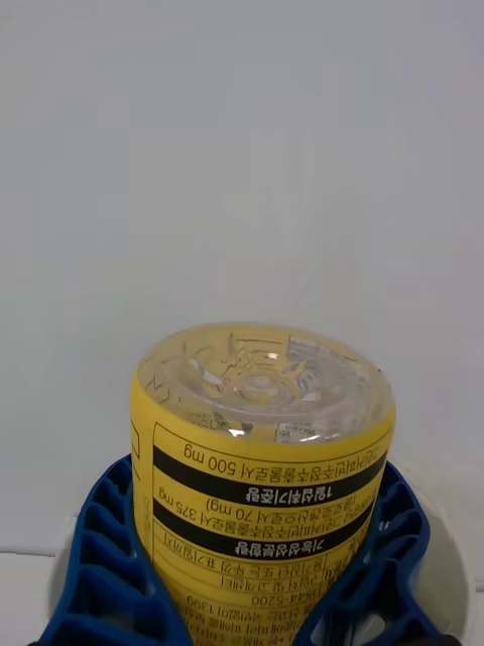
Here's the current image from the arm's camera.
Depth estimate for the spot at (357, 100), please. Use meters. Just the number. 0.289
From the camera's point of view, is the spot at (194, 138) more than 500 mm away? no
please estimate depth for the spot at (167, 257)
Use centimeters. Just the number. 36.1
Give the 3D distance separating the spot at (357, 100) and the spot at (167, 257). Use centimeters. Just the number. 19.7
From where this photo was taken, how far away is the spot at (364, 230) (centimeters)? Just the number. 32.0
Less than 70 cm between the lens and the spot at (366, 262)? yes
